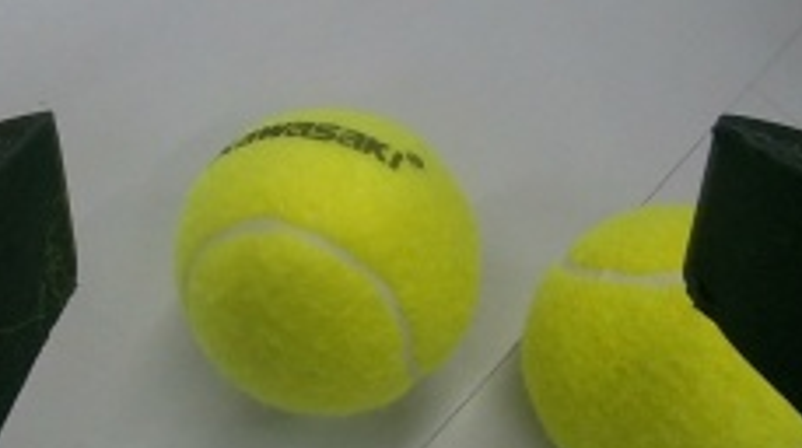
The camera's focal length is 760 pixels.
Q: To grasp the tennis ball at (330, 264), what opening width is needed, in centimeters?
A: 6.1 cm.
